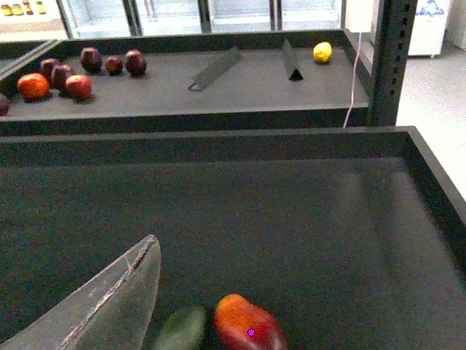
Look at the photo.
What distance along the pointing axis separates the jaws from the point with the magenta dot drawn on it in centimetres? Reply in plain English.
The forward distance from the fingertips along the tool axis to the point with the magenta dot drawn on it is 22.2 centimetres.

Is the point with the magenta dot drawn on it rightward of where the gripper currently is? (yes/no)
No

